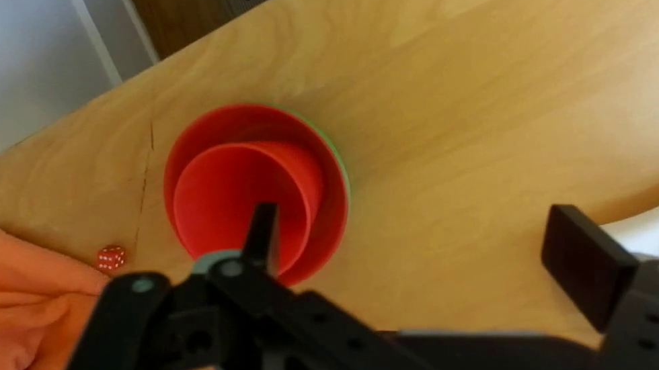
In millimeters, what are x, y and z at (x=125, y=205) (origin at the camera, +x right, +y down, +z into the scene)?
(-166, 17, 399)

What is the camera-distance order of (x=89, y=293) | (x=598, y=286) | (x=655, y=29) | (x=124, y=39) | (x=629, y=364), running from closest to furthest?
(x=629, y=364)
(x=598, y=286)
(x=655, y=29)
(x=89, y=293)
(x=124, y=39)

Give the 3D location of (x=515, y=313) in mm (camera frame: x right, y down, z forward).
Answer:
(130, 90, 352)

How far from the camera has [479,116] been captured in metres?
0.32

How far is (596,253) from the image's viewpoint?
0.434 ft

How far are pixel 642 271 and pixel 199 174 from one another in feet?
0.71

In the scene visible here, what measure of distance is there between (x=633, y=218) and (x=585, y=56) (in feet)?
0.34

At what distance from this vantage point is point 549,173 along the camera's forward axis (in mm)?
323

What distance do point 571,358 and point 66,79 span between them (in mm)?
987

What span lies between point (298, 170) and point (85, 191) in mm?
232

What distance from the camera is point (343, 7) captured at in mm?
324

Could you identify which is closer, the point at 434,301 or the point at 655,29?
the point at 655,29

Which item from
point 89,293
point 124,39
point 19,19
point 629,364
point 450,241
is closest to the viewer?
point 629,364

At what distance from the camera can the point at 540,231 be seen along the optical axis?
334mm

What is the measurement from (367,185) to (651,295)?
0.829ft

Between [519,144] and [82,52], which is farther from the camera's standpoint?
[82,52]

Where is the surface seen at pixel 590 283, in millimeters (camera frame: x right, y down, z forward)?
(70, 26, 136)

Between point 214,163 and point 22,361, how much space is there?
24.3 cm

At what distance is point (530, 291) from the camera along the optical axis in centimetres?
34.6

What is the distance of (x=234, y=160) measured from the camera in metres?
0.28

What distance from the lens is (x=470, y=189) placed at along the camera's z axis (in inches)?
13.27

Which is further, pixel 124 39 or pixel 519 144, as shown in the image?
pixel 124 39

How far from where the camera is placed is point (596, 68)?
30.2cm
